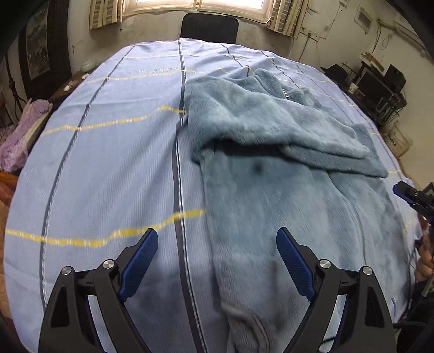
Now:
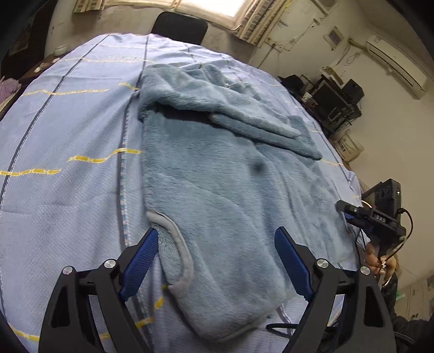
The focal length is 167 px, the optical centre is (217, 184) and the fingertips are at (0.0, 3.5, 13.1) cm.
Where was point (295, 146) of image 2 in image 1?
[366, 169]
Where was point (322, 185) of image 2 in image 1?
[389, 214]
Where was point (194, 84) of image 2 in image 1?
[253, 101]
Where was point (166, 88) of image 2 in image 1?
[222, 117]
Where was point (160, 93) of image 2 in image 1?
[217, 128]
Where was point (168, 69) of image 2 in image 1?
[216, 83]
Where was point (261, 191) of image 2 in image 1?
[340, 244]
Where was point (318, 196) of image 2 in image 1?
[386, 229]
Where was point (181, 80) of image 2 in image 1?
[235, 96]
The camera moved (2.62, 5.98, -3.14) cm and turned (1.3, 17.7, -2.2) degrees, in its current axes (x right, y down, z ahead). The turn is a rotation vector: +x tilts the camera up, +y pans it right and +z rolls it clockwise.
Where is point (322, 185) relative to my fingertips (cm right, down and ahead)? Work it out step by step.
In image 1: (389, 214)
Lens distortion: too large to triangulate
Depth by eye ≈ 25.5 cm
Right of the camera ≈ 18.5 cm
Down from the camera ≈ 0.2 cm
Offset = (right, down, depth) - fingertips = (18.5, 0.2, 25.5) - (0.0, 3.5, 13.1) = (18.5, -3.3, 12.4) cm
Would closing now pinch that exact spot? no
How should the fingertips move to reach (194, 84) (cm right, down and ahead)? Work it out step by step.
In image 1: (253, 101)
Lens distortion: too large to triangulate
Depth by eye ≈ 24.1 cm
Right of the camera ≈ -3.8 cm
Down from the camera ≈ -16.6 cm
Offset = (right, down, depth) - fingertips = (-3.8, -16.6, 24.1) - (0.0, 3.5, 13.1) = (-3.8, -20.1, 11.0) cm
Would closing now pinch that exact spot? no
